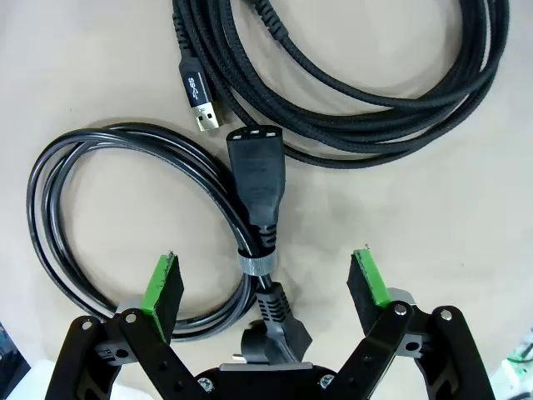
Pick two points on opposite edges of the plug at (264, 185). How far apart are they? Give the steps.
Physical size ≈ 2.0 cm
Endpoints: (236, 189), (284, 184)
Size in the image = √((284 − 236)² + (189 − 184)²) = 48 px
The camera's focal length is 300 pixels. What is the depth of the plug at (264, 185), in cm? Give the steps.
Depth = focal length × physical size ÷ size in the image = 300 × 2.0 ÷ 48 = 12.5 cm
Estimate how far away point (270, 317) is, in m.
0.156
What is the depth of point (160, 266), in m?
0.128
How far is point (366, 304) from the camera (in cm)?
11.7
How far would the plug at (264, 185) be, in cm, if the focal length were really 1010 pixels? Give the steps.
Depth = focal length × physical size ÷ size in the image = 1010 × 2.0 ÷ 48 = 42.1 cm
